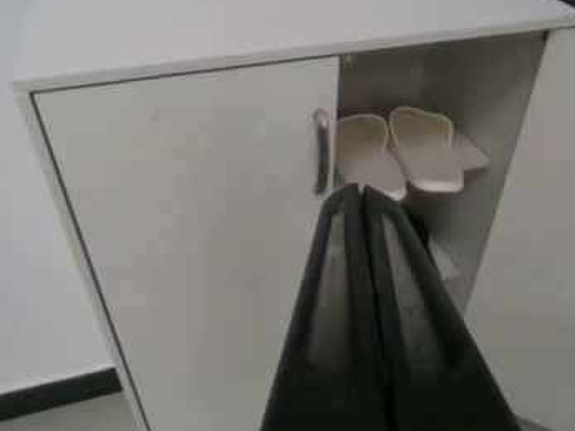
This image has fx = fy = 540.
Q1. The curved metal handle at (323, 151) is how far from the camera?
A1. about 0.471 metres

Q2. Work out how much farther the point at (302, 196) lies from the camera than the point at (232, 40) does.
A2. about 0.086 metres

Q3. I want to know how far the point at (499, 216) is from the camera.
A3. about 0.623 metres

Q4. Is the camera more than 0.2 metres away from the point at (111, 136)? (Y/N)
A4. Y

